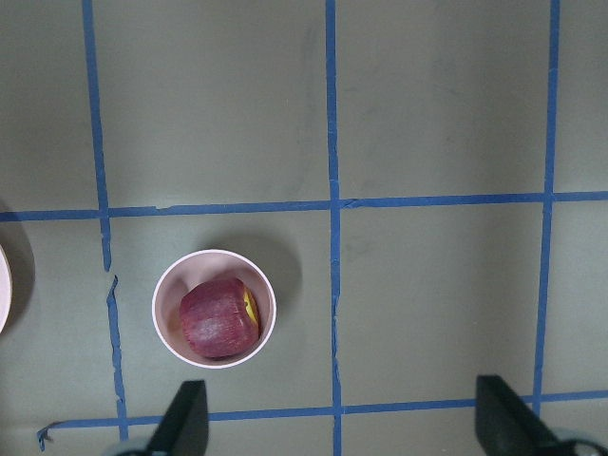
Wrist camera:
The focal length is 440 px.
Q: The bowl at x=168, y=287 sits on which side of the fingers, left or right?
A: Left.
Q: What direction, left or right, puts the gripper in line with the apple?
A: Left.
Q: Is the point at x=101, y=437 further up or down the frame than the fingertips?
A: Down.
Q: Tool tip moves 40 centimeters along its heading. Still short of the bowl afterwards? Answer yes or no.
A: No.
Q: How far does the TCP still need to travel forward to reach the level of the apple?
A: 25.5 centimeters.
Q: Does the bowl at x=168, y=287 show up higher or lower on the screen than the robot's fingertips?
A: Higher.
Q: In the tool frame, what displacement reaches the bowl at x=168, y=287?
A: Left 15.0 centimeters / down 2.8 centimeters / forward 27.2 centimeters.
